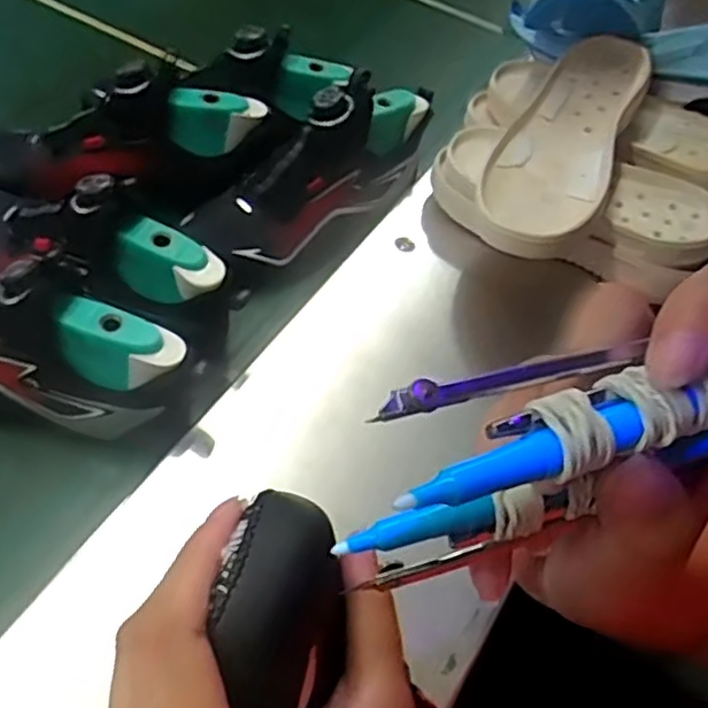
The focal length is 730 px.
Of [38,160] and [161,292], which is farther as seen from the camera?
[38,160]

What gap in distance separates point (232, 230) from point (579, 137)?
0.298 metres

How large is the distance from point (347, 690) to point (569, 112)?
57.3cm

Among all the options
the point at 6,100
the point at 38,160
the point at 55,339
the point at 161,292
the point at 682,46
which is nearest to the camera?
the point at 55,339

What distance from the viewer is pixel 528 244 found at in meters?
0.552

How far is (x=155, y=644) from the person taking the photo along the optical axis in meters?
0.156

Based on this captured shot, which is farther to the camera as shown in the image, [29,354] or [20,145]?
[20,145]

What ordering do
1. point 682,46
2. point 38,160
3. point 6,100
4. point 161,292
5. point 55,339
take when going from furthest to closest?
point 6,100 > point 682,46 > point 38,160 > point 161,292 > point 55,339

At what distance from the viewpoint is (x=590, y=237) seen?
24.37 inches

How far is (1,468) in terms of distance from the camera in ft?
1.572

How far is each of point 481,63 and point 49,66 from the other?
1.835 ft

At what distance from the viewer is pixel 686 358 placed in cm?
16.0

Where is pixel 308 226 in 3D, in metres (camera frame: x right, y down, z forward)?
(-0.040, -0.107, 0.628)

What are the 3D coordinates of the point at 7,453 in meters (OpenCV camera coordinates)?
(-0.240, 0.069, 0.485)

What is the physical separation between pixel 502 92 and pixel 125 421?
1.562ft

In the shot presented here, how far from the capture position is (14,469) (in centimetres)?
48.0

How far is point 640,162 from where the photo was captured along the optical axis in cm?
64.3

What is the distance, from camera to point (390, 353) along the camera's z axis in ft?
1.917

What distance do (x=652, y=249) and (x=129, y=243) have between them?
1.313 feet

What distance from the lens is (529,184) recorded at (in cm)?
61.0

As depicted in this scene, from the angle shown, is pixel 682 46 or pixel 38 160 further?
pixel 682 46

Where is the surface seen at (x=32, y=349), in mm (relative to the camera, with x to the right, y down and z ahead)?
(-213, -2, 472)

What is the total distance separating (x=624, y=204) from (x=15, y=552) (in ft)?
1.758
